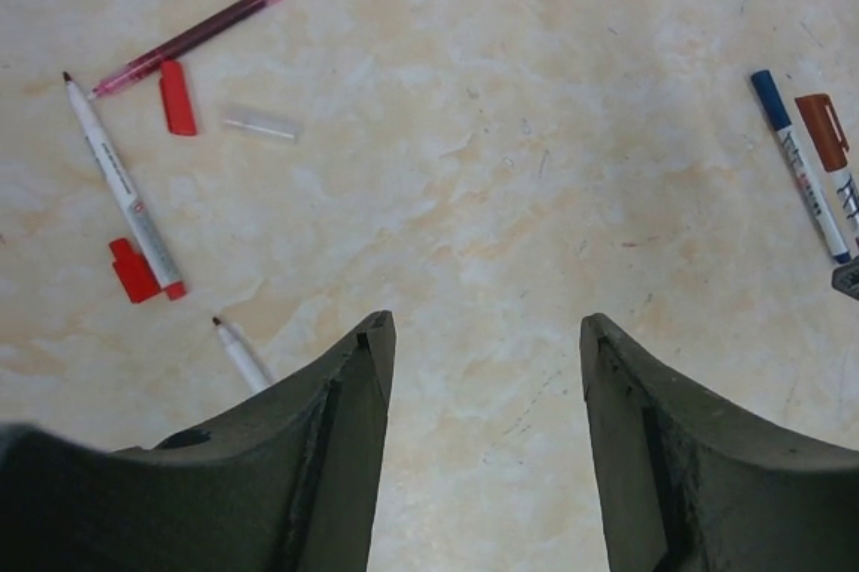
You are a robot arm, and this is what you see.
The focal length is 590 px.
Q1. How far is the pen seen at [763, 81] from the end of the gripper fingers?
A1. About 13 inches from the pen seen at [763, 81].

Q2. My fingers vs the red cap seen at [181, 122]: how far apart, left to right?
A2. Looks like 7 inches to the left.

Q3. What is the remaining forward travel for the fingers to reach the red cap seen at [181, 122]?
A3. Around 7 inches forward.

